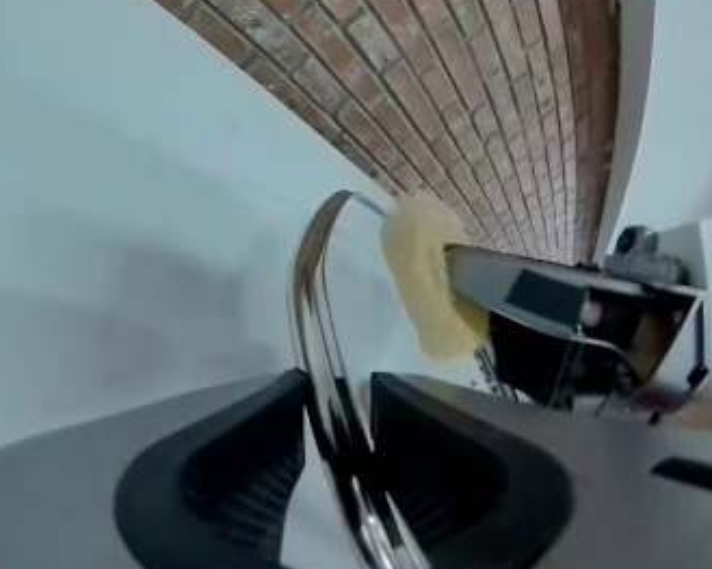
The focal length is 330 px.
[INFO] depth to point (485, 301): 170mm
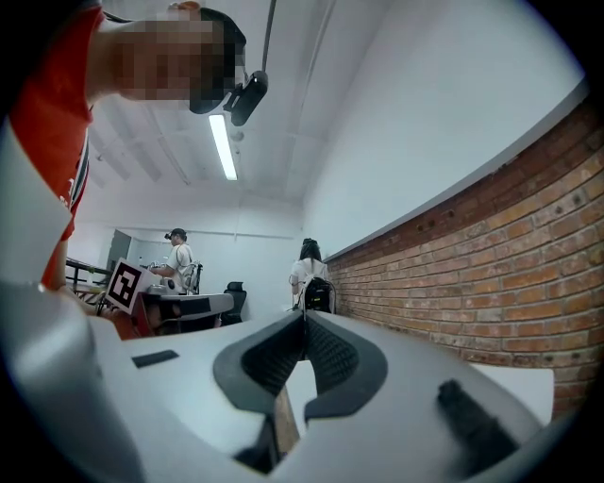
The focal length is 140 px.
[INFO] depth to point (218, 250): 2710mm
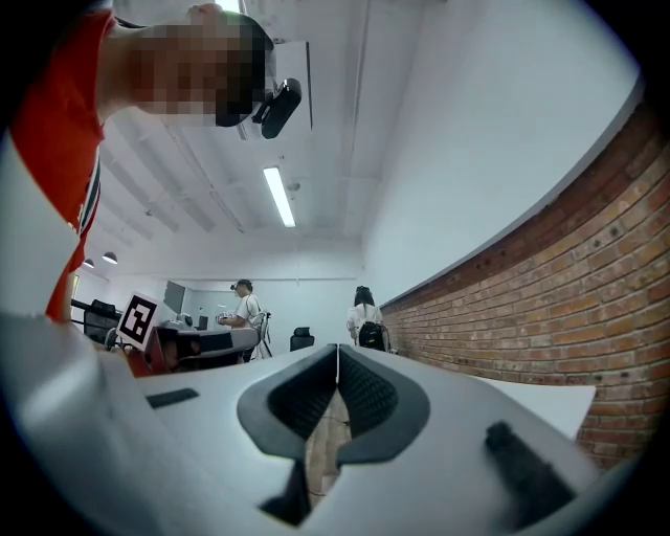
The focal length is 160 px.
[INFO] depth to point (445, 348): 1069mm
